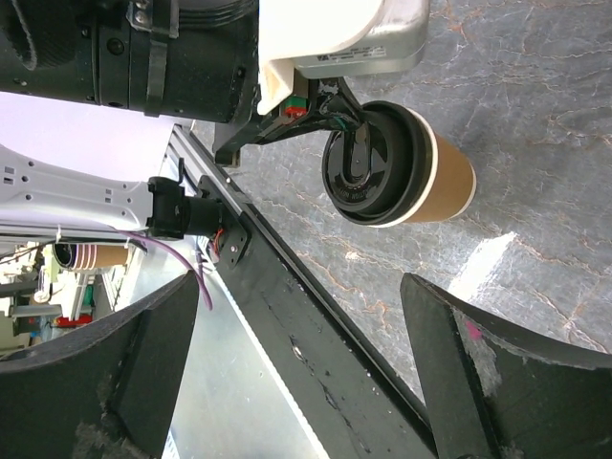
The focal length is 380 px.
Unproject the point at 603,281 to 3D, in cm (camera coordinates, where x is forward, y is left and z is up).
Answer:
(24.7, -20.0, -3.4)

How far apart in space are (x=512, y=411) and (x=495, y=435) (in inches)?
0.42

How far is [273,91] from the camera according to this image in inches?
5.42

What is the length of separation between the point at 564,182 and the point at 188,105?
26.1cm

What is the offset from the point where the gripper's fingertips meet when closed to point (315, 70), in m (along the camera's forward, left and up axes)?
(-0.008, -0.006, 0.081)

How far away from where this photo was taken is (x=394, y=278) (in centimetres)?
37.0

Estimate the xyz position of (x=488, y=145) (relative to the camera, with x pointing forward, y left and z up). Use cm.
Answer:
(31.0, -15.4, 7.1)

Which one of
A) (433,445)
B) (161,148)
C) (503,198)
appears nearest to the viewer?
(503,198)

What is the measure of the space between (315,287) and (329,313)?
0.04 meters

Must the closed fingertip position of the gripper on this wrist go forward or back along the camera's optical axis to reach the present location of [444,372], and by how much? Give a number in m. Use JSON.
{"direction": "back", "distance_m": 0.043}

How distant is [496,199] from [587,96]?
0.09m

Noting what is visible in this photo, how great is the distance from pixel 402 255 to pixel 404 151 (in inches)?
5.82

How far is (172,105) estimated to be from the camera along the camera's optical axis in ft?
0.54

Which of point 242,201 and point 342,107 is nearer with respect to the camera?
point 342,107

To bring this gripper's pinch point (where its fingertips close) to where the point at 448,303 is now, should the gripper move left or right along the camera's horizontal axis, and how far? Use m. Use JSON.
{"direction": "right", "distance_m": 0.043}

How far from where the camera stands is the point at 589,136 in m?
0.26

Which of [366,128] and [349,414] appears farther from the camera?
[349,414]

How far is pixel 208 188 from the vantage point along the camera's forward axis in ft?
2.17

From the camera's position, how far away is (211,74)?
0.16 metres

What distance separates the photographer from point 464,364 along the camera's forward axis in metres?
0.09

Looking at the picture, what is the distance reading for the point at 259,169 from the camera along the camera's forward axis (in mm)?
562

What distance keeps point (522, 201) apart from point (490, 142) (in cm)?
5.7

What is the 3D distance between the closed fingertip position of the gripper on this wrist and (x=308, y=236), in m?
0.32

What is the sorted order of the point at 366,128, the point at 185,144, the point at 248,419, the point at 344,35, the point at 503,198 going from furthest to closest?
the point at 185,144 → the point at 248,419 → the point at 503,198 → the point at 366,128 → the point at 344,35

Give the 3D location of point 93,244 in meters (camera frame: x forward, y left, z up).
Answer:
(0.886, 0.504, -0.033)

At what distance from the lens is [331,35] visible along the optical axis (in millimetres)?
109

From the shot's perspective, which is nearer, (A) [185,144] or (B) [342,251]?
(B) [342,251]
